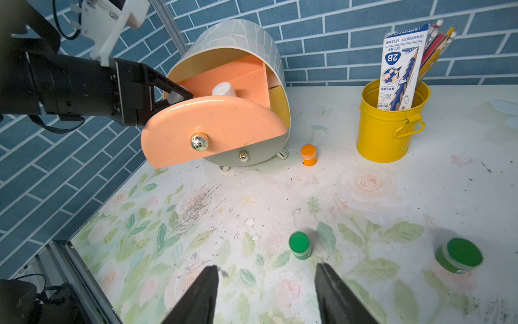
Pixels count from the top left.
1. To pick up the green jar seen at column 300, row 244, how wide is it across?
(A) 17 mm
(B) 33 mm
B
